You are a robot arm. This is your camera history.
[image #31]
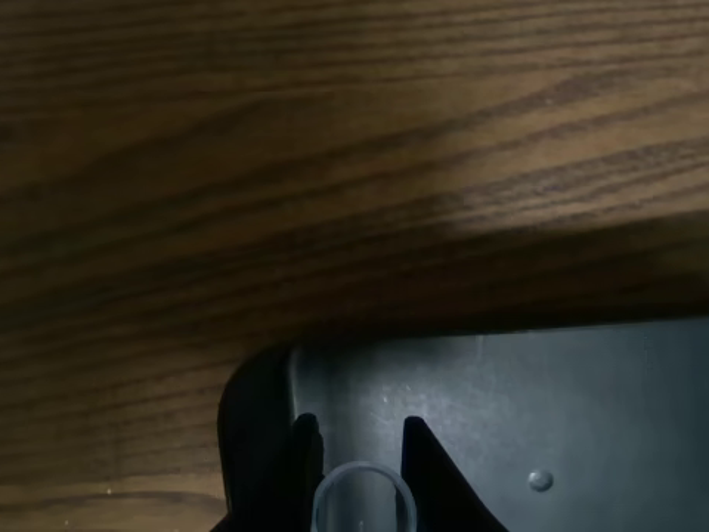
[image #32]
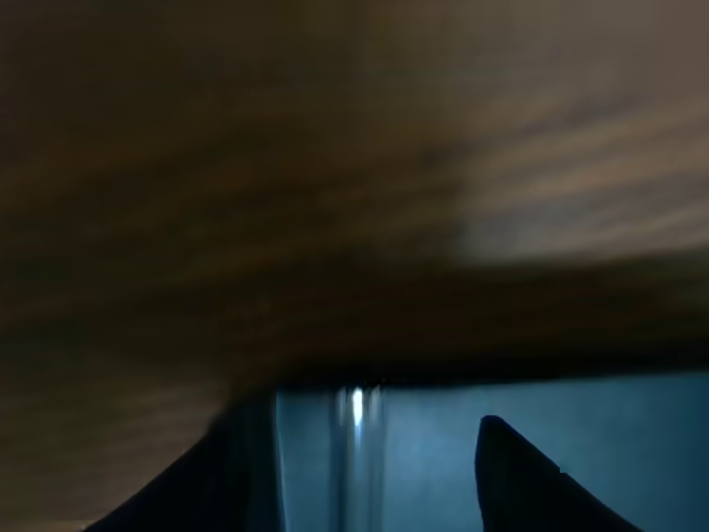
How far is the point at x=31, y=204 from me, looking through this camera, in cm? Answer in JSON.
{"value_cm": 14.3}
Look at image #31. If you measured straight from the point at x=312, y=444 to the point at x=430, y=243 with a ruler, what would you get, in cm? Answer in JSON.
{"value_cm": 8.4}
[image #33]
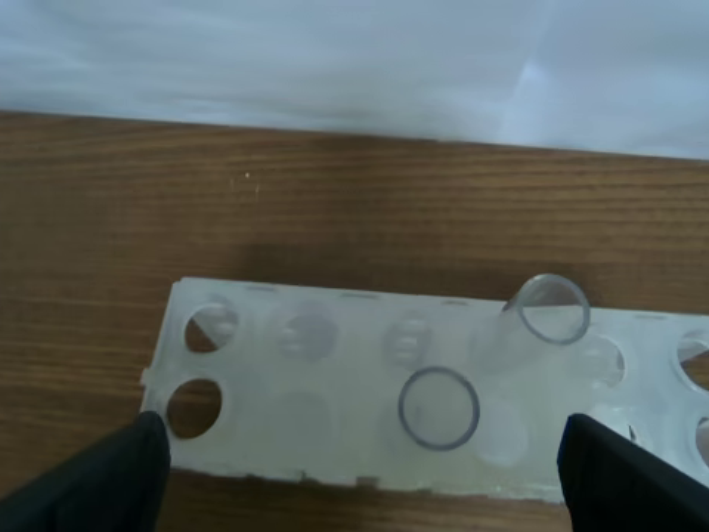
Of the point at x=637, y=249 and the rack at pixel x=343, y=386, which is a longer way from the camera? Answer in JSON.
{"value": "point at x=637, y=249"}
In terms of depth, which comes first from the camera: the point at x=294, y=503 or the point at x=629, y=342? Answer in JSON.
{"value": "point at x=629, y=342"}
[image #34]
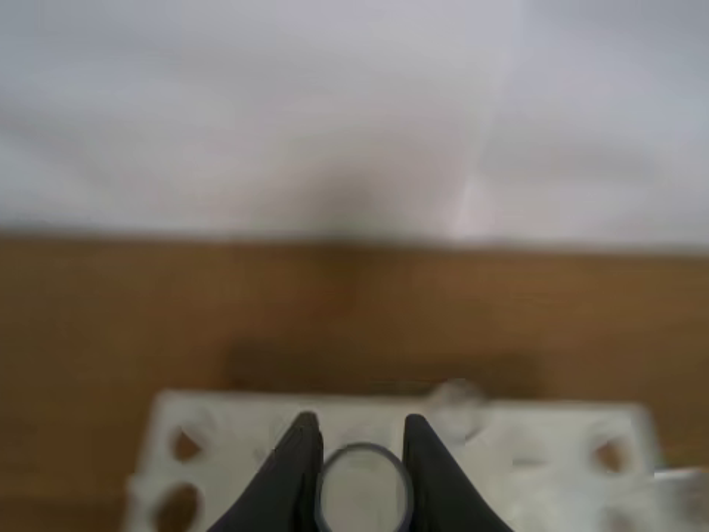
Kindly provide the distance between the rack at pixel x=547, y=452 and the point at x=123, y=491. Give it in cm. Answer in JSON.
{"value_cm": 21.0}
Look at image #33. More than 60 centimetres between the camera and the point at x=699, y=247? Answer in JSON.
{"value": false}
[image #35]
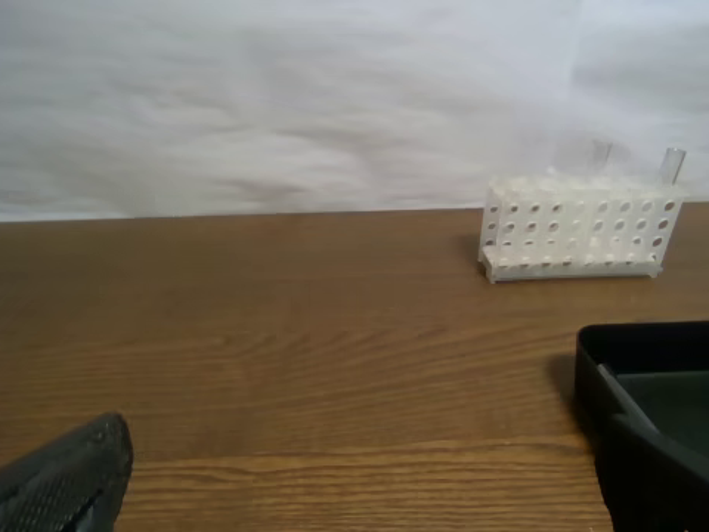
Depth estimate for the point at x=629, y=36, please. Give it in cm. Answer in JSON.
{"value_cm": 54.8}
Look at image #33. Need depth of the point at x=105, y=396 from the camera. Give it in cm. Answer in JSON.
{"value_cm": 22.8}
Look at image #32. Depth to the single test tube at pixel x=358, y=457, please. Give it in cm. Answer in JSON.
{"value_cm": 15.1}
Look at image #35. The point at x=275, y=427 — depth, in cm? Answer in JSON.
{"value_cm": 32.1}
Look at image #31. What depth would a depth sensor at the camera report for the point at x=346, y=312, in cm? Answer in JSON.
{"value_cm": 15.5}
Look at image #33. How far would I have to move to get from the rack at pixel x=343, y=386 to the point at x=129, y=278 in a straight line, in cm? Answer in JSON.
{"value_cm": 16.7}
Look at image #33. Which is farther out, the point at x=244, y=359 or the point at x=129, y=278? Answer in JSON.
{"value": "point at x=129, y=278"}
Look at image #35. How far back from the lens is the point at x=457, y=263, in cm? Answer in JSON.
{"value_cm": 51.5}
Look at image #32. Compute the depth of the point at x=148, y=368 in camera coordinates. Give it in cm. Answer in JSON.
{"value_cm": 14.9}
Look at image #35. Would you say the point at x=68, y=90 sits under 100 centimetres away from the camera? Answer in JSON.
{"value": true}
